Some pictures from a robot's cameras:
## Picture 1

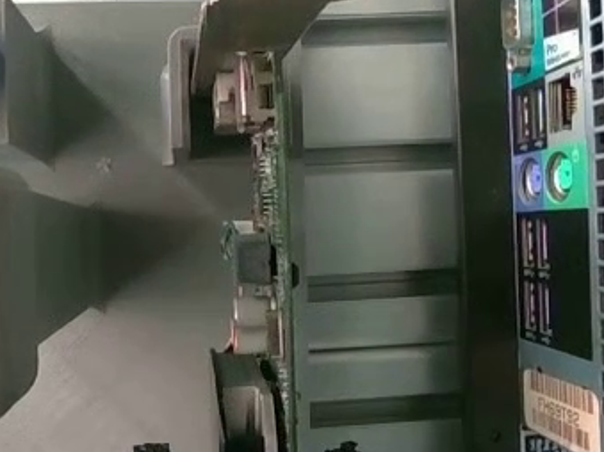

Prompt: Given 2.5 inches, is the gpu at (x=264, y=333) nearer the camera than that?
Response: No

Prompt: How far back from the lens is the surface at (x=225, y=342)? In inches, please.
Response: 8.4

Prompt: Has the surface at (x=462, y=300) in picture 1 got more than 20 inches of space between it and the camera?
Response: No

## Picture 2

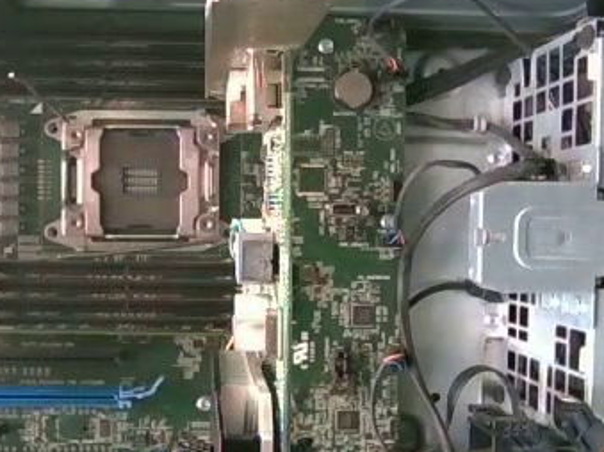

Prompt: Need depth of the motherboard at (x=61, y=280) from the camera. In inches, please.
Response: 14.2

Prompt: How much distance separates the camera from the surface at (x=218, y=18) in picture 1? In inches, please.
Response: 4.1

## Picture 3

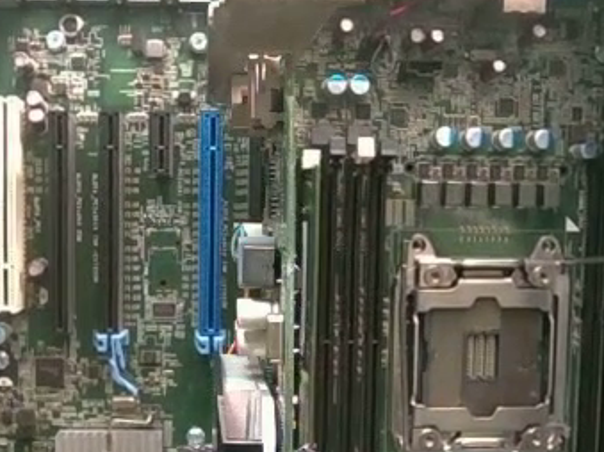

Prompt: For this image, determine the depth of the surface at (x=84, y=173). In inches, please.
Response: 11.1

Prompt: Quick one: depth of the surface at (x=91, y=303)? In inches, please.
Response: 11.1

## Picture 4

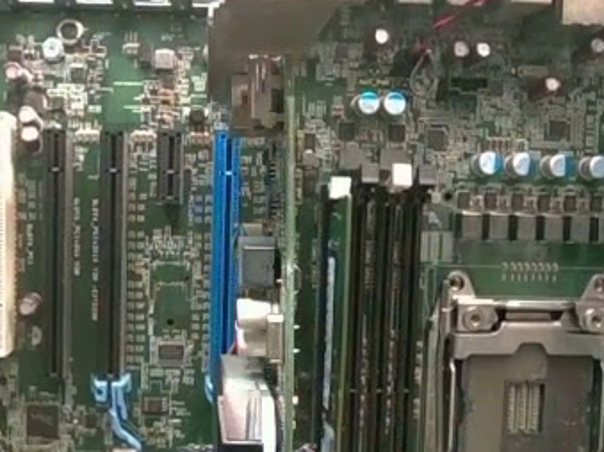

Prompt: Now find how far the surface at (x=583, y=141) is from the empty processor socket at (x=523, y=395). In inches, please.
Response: 3.9

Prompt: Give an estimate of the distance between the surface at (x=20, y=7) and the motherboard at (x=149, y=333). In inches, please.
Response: 5.0

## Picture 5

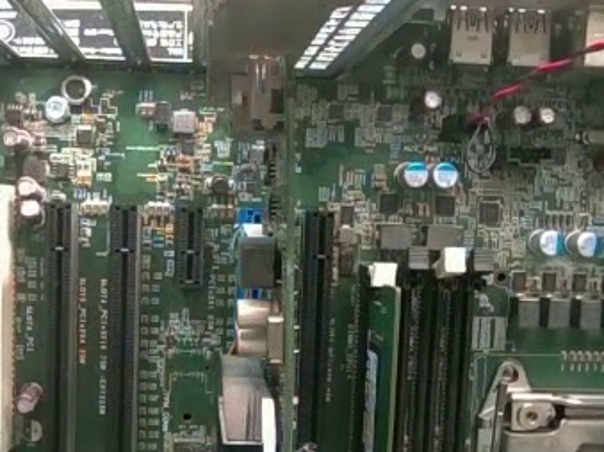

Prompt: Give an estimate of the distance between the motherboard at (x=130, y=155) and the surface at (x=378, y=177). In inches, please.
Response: 3.2

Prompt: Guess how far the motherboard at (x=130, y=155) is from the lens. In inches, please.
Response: 8.7

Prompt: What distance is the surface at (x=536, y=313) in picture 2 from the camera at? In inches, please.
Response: 14.9

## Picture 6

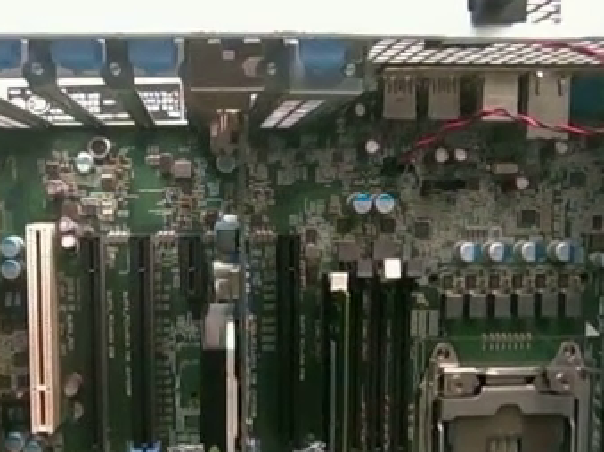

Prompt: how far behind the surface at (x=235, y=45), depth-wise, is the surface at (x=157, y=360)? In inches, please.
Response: 4.5

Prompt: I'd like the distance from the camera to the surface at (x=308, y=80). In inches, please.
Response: 7.4

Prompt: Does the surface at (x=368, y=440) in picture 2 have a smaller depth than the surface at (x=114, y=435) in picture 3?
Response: No

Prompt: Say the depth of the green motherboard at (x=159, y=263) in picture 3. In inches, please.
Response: 11.3

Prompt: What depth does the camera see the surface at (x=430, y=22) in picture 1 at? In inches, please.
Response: 9.0

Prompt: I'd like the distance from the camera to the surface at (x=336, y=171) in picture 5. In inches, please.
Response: 9.1

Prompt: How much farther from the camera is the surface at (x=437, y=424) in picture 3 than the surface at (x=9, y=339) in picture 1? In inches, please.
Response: 9.0

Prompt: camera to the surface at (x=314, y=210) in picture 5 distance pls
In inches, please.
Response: 8.8

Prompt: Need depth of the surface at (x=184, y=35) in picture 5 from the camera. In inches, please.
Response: 8.8

